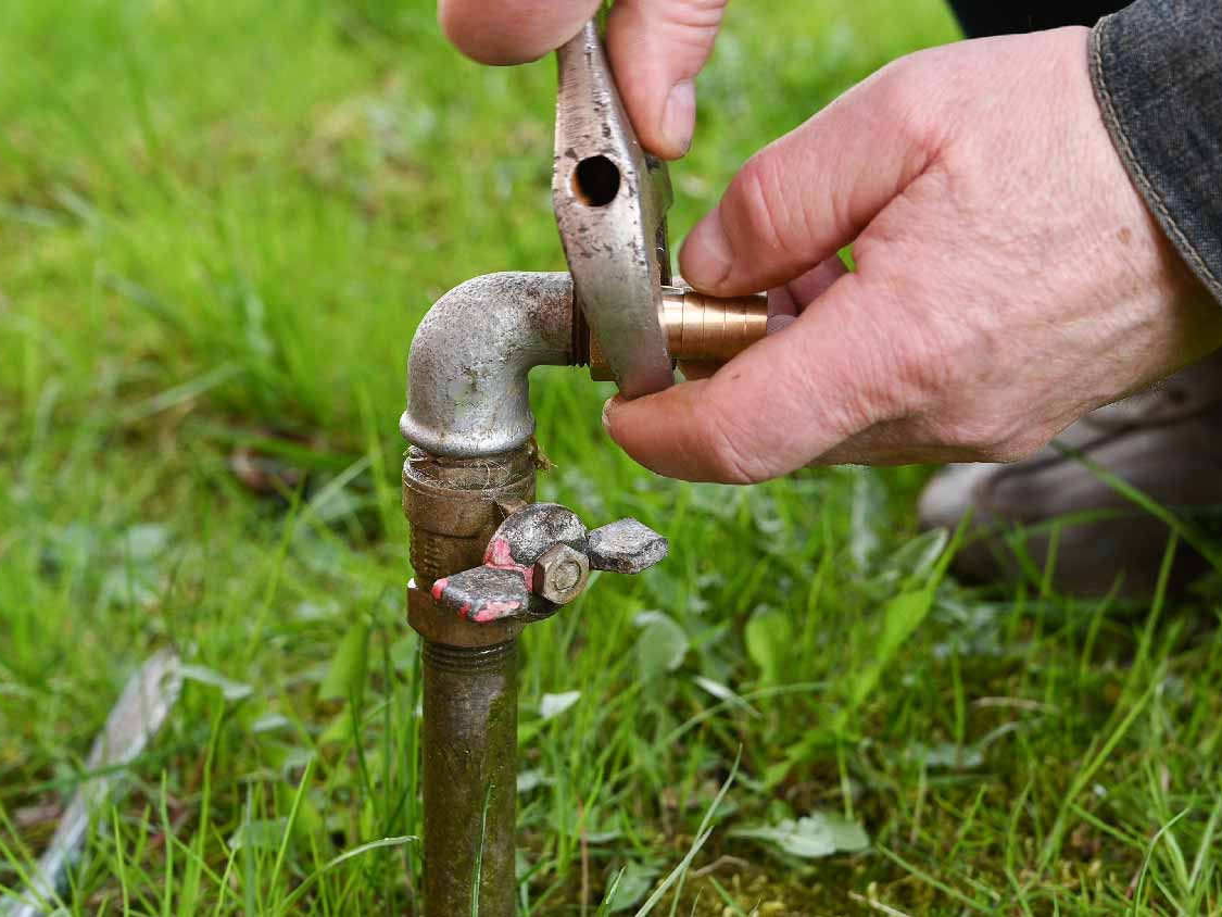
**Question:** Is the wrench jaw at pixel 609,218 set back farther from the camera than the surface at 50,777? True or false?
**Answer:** False

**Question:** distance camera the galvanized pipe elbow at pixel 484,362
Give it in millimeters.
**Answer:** I'd estimate 484 mm.

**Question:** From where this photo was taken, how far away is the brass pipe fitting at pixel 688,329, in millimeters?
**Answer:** It's 490 mm away.

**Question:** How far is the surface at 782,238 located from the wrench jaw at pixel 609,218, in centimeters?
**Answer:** About 5.6 cm.

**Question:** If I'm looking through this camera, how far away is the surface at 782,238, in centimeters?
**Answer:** It's roughly 49.6 cm from the lens.

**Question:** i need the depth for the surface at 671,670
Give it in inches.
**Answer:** I'd estimate 25.3 in.

